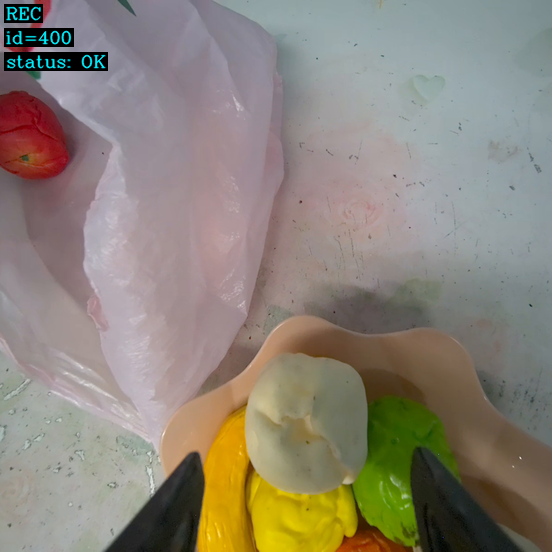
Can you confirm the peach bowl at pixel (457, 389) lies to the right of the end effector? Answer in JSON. {"answer": true}
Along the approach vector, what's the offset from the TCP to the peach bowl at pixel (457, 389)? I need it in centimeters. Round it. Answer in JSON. {"answer_cm": 9}
